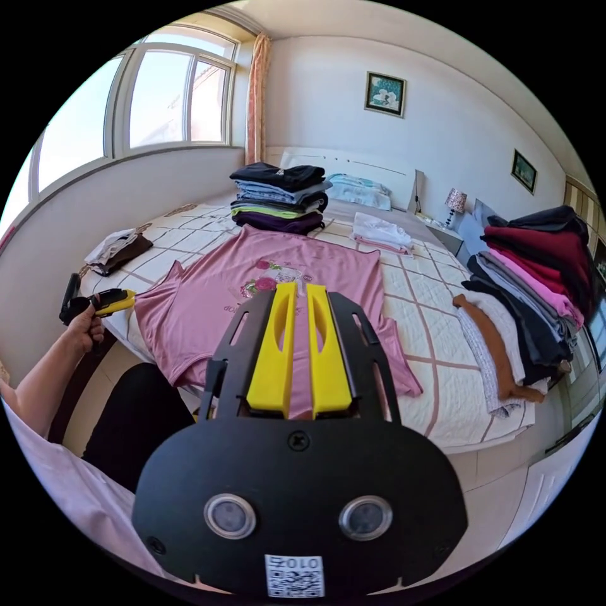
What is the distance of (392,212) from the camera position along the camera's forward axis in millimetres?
1303

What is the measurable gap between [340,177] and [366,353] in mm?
1980

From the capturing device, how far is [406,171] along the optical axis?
4.522 feet

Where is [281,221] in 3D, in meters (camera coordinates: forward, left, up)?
(0.642, 0.089, 0.350)

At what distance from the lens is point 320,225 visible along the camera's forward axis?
2.500 ft

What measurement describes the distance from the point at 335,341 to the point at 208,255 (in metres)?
0.541

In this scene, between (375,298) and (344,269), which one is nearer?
(375,298)

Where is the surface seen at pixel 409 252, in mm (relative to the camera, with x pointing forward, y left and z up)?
(627, -436, 235)

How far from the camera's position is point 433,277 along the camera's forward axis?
1.791 feet

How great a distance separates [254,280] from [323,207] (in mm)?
603

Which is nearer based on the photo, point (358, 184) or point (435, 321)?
point (435, 321)

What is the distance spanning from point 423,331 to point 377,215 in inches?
43.36

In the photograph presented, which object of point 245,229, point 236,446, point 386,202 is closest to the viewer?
point 236,446

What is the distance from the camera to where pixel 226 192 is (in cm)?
134.2

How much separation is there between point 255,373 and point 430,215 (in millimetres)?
2412

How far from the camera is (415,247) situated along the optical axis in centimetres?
73.9

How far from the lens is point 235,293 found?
38.2cm

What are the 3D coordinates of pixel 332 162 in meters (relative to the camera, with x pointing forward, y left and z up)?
(1.527, -0.313, 1.617)

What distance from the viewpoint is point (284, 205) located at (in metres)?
0.607

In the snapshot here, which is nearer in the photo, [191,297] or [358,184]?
[191,297]

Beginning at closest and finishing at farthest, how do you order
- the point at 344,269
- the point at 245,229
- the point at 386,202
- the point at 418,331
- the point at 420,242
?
the point at 418,331 → the point at 344,269 → the point at 245,229 → the point at 420,242 → the point at 386,202

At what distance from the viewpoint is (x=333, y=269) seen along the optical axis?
0.492m

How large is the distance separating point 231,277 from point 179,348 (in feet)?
0.697
